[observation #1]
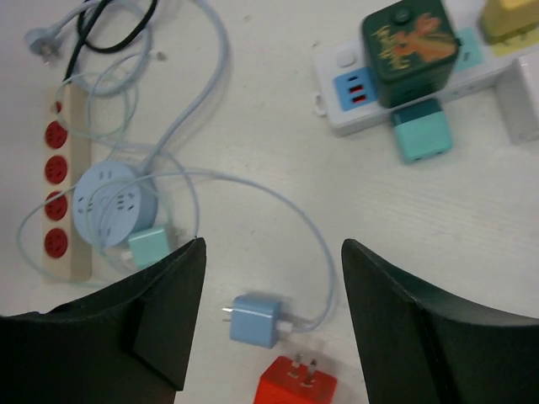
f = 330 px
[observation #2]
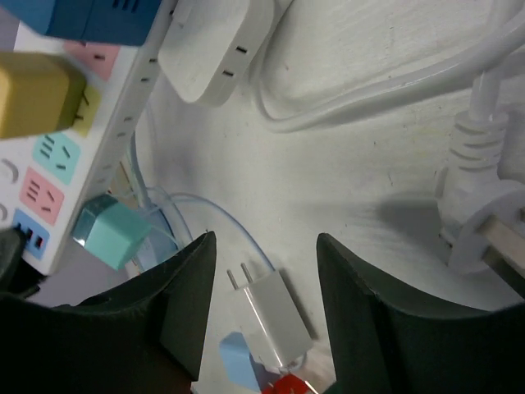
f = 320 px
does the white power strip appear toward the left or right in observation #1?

right

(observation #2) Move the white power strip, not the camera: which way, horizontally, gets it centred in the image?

right

